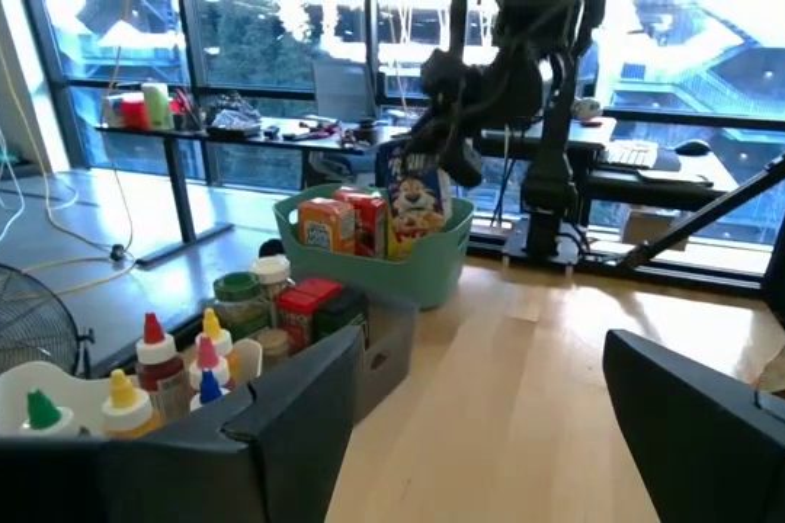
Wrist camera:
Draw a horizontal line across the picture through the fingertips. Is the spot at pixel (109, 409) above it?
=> No.
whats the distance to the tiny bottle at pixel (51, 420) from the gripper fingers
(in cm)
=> About 32.1 centimeters.
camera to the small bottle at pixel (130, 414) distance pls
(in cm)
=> About 31.0 centimeters.
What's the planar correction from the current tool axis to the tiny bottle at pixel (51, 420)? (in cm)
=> 25.4 centimeters left; 13.5 centimeters down.
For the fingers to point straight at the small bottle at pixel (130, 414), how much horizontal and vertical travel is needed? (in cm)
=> 21.6 centimeters left; 14.3 centimeters down.
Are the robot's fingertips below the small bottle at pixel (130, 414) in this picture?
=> No.
